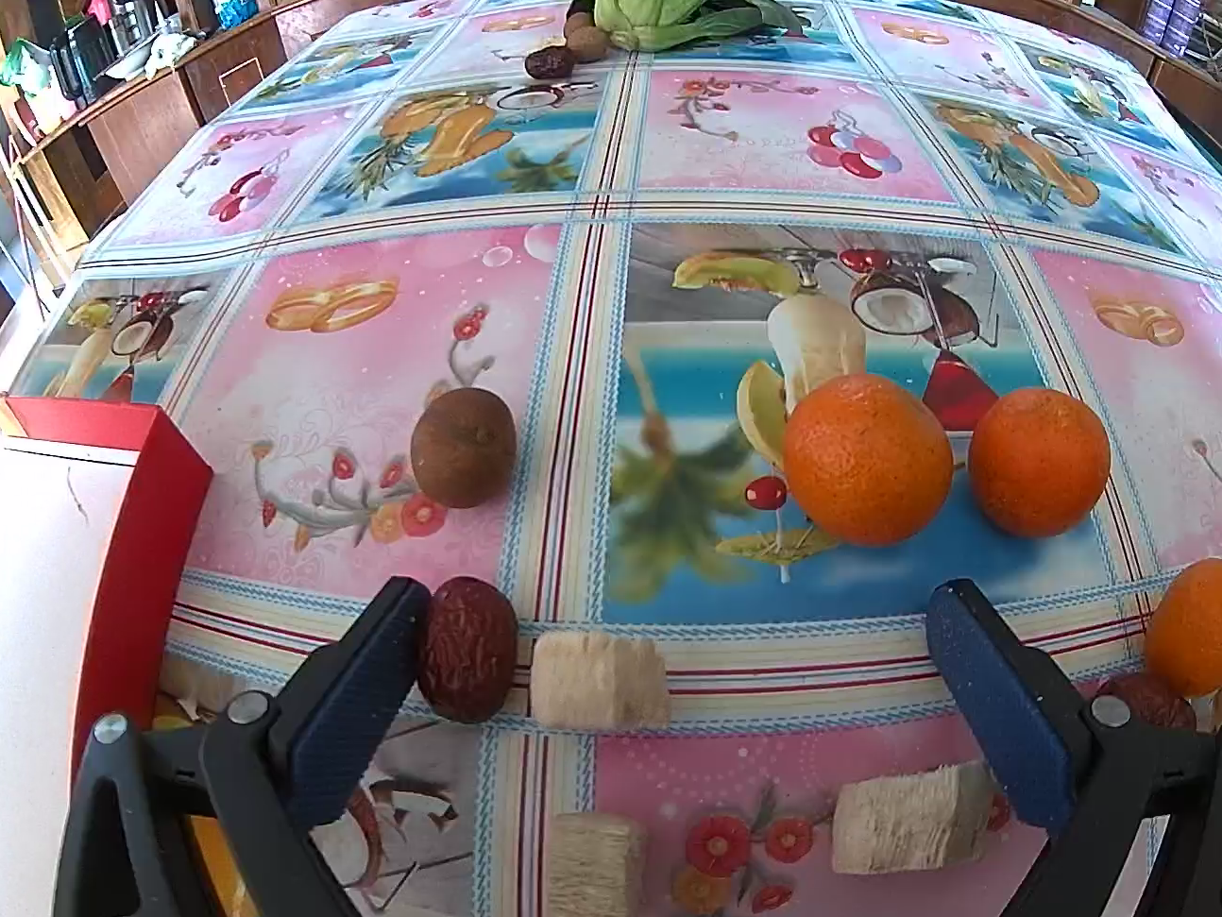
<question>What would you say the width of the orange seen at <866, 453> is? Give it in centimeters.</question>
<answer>Just about 3 centimeters.</answer>
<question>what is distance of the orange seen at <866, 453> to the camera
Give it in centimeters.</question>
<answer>Looks like 10 centimeters.</answer>
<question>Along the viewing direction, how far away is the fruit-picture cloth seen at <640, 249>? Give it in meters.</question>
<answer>Its depth is about 0.17 meters.</answer>
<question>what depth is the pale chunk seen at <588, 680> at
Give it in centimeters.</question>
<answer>Maybe 8 centimeters.</answer>
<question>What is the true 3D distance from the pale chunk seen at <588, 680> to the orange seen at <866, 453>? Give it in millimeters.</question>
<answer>That's roughly 61 millimeters.</answer>
